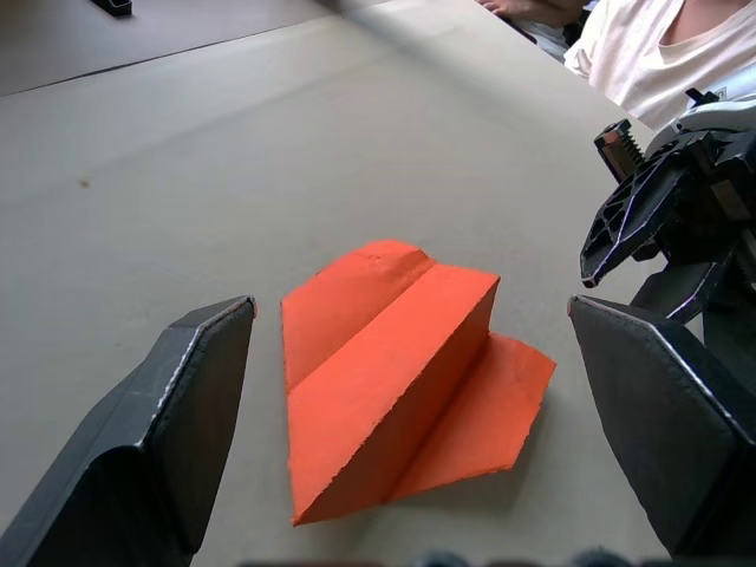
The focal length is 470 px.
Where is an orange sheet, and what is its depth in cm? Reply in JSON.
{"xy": [410, 401], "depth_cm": 16.2}
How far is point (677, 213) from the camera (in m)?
0.192
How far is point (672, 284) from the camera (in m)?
0.182
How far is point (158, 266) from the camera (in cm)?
17.8
